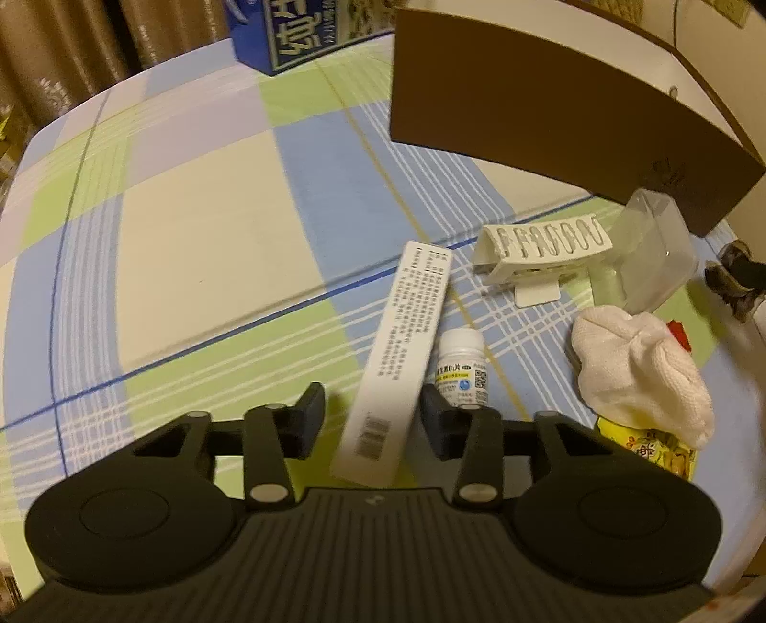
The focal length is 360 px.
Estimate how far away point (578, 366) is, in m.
0.17
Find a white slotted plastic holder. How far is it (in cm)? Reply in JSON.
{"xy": [541, 247], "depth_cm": 15.6}
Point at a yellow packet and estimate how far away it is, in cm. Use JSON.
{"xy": [656, 448], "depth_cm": 12.7}
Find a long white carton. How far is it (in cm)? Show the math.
Position in the image: (400, 364)
Endpoints: (369, 355), (425, 374)
Span in pixels = sqrt((425 - 369)^2 + (374 - 355)^2) = 59 px
Real span: about 2.2 cm
Distance from the camera = focal length * real span / span in pixels = 360 * 2.2 / 59 = 13.4 cm
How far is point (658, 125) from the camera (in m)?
0.15
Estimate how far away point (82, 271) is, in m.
0.18
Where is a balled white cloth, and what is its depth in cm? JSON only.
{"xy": [639, 372], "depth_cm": 11.7}
